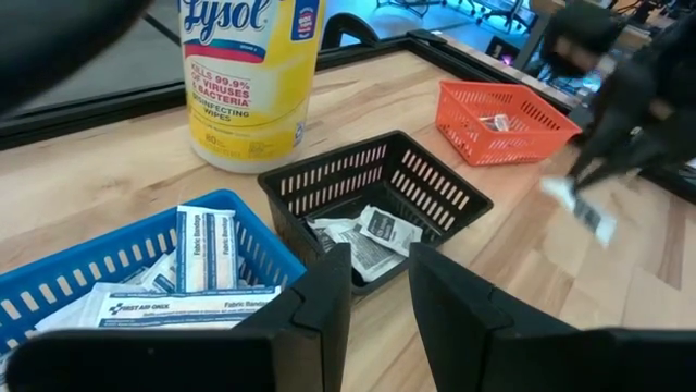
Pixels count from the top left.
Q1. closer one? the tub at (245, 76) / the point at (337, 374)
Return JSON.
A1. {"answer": "point at (337, 374)"}

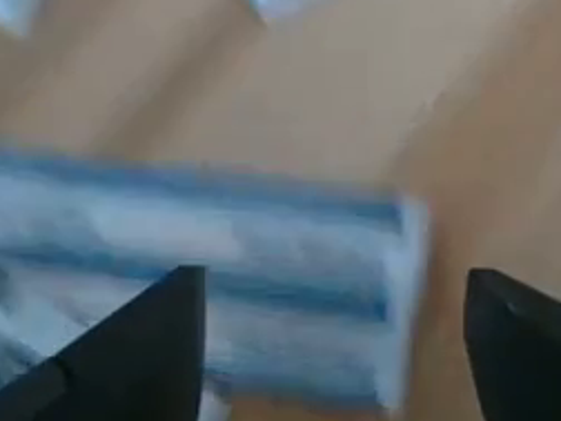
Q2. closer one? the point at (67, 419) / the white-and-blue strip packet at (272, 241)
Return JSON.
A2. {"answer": "point at (67, 419)"}

